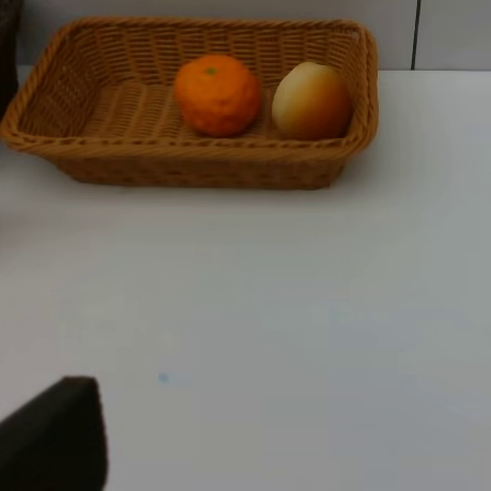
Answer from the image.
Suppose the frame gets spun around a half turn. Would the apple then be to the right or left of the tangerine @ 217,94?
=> left
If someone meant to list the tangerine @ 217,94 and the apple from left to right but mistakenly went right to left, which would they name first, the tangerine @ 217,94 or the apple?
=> the apple
